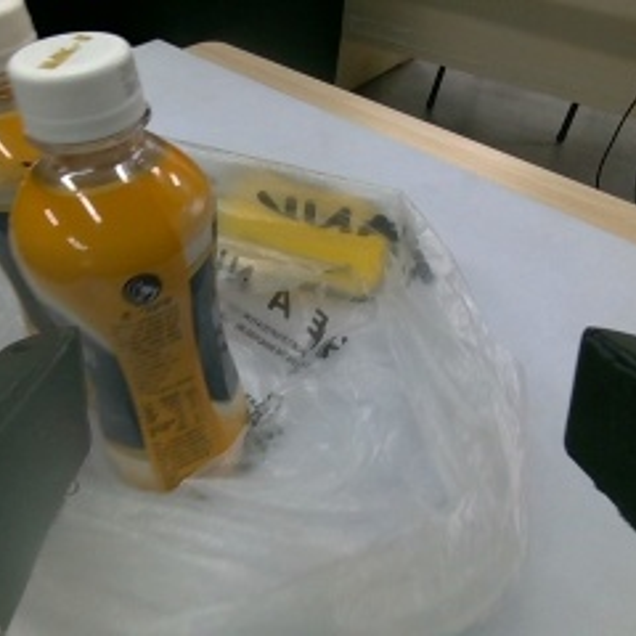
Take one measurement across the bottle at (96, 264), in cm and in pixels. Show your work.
Physical size ≈ 5.2 cm
Opposite edges: (25, 276), (213, 246)
Size in the image = √((213 − 25)² + (276 − 246)²) = 190 px
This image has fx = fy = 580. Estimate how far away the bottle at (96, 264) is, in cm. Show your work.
Depth = focal length × physical size ÷ size in the image = 580 × 5.2 ÷ 190 = 15.9 cm
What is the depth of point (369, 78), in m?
2.05
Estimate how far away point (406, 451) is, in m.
0.23
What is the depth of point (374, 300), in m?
0.28
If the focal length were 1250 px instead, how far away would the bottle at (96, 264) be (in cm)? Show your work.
Depth = focal length × physical size ÷ size in the image = 1250 × 5.2 ÷ 190 = 34.2 cm
